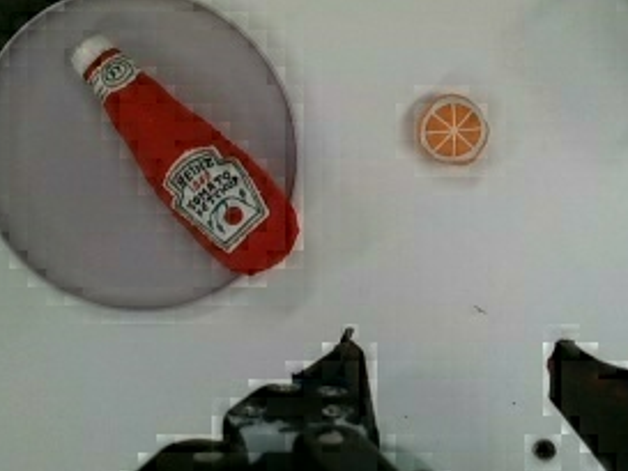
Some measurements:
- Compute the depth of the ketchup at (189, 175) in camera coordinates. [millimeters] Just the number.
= 481
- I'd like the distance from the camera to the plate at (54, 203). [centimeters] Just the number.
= 52.7
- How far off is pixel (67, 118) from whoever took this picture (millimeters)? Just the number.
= 528
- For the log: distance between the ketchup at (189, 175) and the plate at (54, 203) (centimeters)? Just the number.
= 11.8
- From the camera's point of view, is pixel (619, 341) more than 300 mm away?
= yes
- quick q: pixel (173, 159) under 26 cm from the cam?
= no
